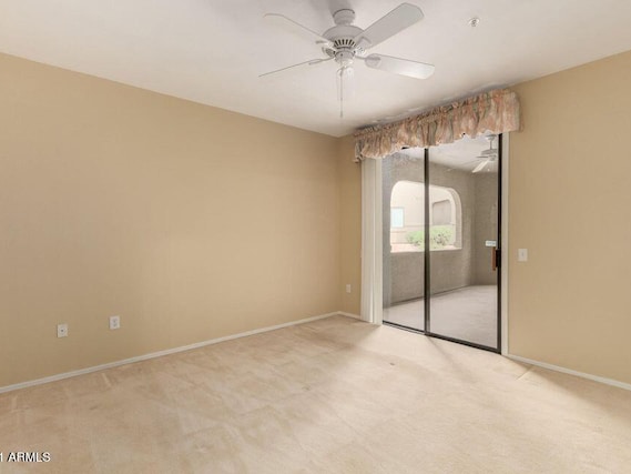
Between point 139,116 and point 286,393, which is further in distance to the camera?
point 139,116

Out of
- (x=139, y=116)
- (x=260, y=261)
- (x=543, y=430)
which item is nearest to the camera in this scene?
(x=543, y=430)

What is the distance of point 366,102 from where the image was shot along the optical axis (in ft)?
11.8

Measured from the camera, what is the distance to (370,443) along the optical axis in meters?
1.94

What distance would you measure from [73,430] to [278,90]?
3.10 metres

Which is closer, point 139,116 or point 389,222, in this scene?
point 139,116

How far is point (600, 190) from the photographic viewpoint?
2629 millimetres

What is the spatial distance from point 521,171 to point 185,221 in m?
3.37

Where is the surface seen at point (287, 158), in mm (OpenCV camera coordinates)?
(-357, -1031, 4373)

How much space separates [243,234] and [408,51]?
256 centimetres

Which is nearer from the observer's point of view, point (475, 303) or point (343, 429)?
point (343, 429)

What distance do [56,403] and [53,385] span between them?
37 centimetres

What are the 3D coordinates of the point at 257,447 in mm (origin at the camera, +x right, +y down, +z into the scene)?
(-329, 1212, 1930)

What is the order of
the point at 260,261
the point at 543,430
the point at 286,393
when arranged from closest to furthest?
the point at 543,430
the point at 286,393
the point at 260,261

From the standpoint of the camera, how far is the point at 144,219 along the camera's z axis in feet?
10.8

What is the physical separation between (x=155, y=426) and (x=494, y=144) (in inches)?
148

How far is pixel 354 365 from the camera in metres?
3.06

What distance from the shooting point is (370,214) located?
4.42 m

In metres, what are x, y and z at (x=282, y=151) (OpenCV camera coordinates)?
(-0.42, -1.10, 4.32)

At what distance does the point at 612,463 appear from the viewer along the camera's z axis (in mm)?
1713

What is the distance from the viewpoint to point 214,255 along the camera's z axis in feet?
12.3

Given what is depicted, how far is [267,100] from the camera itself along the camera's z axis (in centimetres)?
355

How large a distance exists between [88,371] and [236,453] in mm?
1912
